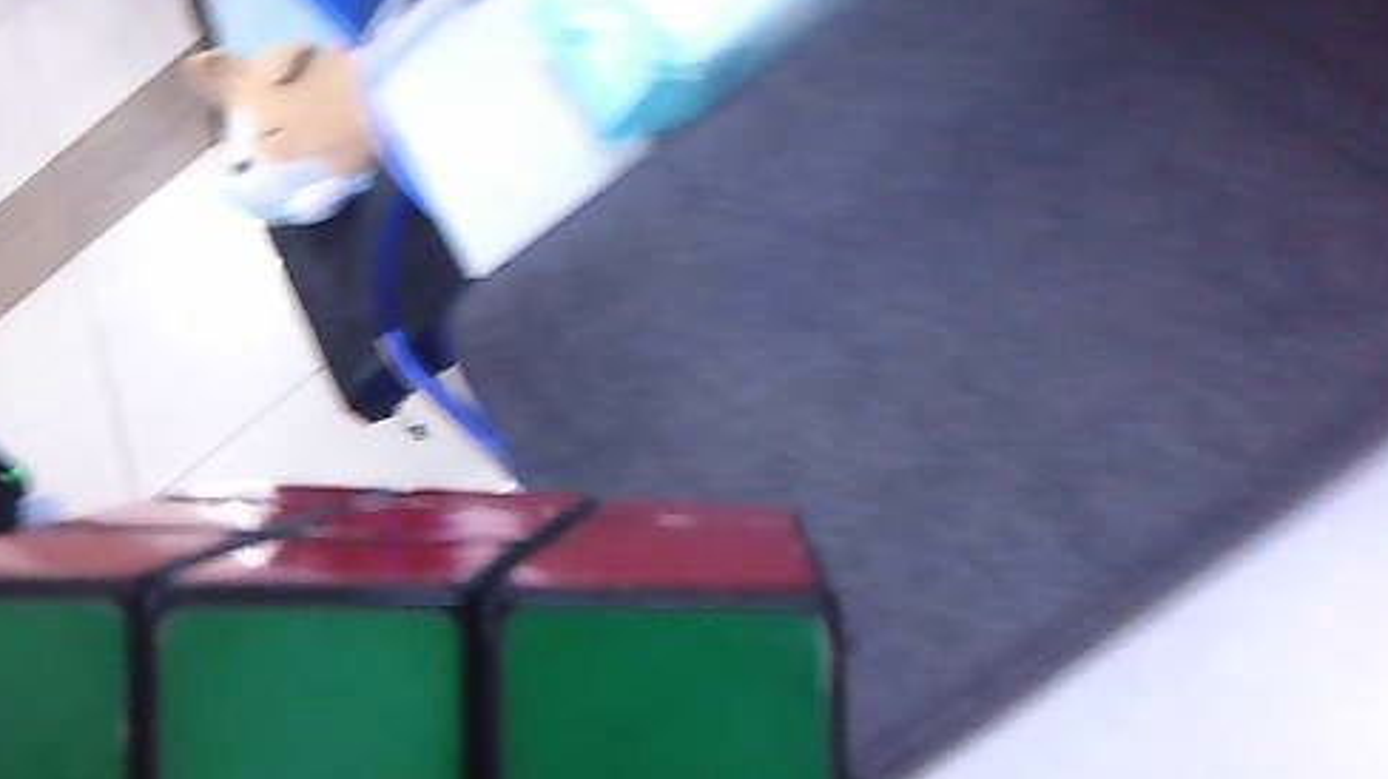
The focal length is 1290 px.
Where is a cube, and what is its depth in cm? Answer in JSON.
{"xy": [664, 643], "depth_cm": 6.9}
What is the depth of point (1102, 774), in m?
0.41
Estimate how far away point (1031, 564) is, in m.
0.43
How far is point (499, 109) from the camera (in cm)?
71.5
